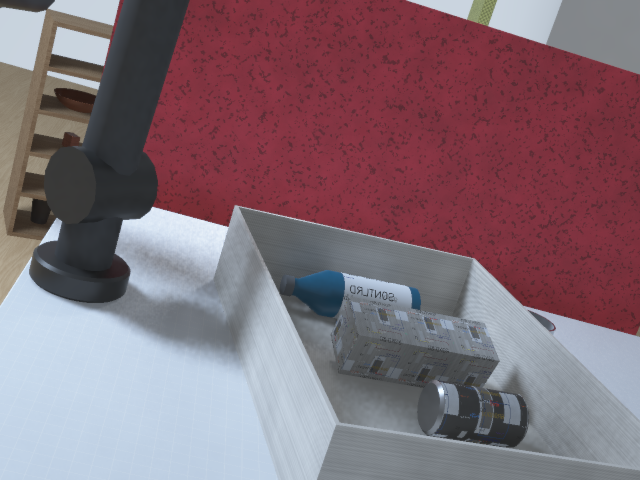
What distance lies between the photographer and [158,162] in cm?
169.9

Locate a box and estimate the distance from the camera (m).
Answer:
(411, 345), 1.199 m

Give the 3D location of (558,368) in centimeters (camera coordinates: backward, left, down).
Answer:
(-121.0, -30.8, 16.6)

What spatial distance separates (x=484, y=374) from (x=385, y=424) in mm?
200

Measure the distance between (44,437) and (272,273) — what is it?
0.579 m

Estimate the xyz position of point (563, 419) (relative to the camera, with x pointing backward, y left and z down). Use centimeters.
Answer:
(-117.8, -30.6, 22.6)

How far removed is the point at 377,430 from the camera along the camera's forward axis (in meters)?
0.837

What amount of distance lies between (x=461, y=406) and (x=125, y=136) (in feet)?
1.702

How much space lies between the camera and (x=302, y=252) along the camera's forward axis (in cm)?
141.4

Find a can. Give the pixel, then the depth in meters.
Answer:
(472, 414), 1.102 meters

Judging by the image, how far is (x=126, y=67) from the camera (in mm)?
1114

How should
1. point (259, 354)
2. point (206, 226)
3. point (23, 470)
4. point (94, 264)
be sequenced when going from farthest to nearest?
point (206, 226), point (94, 264), point (259, 354), point (23, 470)

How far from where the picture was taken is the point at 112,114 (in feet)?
3.717

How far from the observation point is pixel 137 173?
118.9 cm

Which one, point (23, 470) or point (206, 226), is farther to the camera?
point (206, 226)

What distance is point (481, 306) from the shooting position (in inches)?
56.36

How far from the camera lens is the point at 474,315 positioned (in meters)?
1.446

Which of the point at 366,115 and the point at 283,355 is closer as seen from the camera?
the point at 283,355

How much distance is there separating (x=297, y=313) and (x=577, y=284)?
71.8cm
